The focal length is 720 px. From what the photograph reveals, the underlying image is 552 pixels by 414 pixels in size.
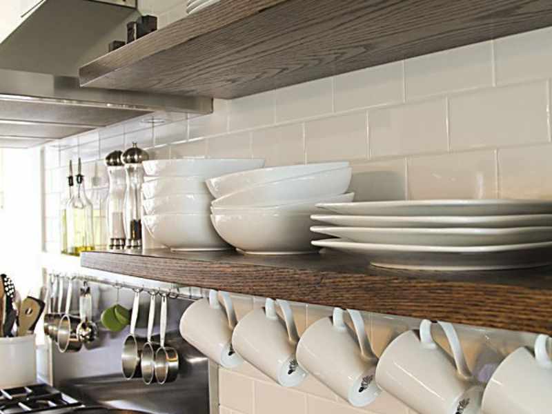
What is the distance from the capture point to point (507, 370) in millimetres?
788

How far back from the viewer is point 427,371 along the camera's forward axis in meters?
0.92

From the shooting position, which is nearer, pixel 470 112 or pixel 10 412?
pixel 470 112

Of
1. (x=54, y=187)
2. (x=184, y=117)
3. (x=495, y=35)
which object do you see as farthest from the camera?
(x=54, y=187)

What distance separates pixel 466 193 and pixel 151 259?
53 centimetres

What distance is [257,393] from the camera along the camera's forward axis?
1565 millimetres

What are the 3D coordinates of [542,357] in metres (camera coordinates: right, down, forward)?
(0.29, 0.17, 0.80)

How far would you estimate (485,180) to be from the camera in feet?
3.46

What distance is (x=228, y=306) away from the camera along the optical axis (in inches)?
54.4

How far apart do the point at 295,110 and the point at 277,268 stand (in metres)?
0.55

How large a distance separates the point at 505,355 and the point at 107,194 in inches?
60.7

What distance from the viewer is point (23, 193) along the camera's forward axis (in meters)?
2.99

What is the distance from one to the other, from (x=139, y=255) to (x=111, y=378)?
1051 millimetres

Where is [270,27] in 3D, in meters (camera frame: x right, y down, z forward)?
(-0.01, -0.25, 1.01)

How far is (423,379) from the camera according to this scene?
917mm

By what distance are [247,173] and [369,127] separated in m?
0.27

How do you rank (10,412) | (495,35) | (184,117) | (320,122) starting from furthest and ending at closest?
(10,412) → (184,117) → (320,122) → (495,35)

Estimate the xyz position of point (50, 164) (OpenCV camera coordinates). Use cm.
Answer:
(-86, -16, 275)

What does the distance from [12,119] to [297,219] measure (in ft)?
4.03

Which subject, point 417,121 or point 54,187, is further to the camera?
point 54,187

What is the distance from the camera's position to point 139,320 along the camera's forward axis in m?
2.02

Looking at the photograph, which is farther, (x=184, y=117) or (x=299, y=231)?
(x=184, y=117)

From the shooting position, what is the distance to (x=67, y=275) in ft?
8.36
